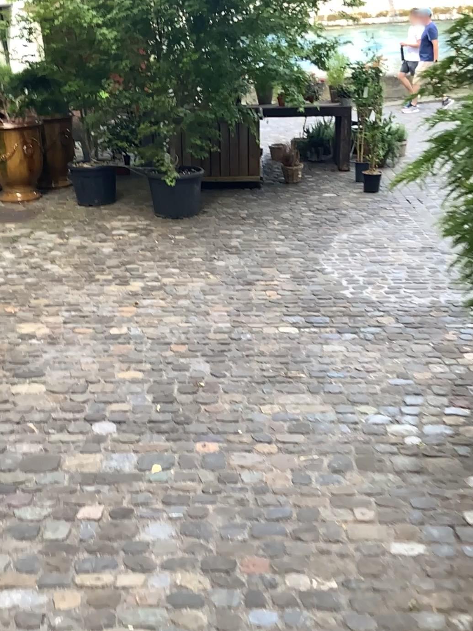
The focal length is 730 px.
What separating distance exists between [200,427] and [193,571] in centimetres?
87

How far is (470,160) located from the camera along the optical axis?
4.49 ft

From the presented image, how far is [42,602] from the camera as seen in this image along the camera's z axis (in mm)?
2105

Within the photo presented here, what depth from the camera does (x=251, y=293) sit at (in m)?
4.54

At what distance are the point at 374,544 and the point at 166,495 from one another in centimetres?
74

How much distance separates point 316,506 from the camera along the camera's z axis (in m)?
2.55

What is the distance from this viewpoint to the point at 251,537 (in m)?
2.40

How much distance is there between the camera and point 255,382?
11.2ft

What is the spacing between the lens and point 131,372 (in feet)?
11.5

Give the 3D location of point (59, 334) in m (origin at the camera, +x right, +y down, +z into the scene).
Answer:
(-0.95, 0.10, 3.94)

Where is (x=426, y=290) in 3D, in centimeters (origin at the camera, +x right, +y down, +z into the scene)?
(120, -16, 459)

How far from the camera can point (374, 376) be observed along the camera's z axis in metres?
3.49

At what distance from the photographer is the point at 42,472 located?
2725 millimetres

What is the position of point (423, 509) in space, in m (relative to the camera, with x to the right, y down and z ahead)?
(0.65, 0.67, 2.54)
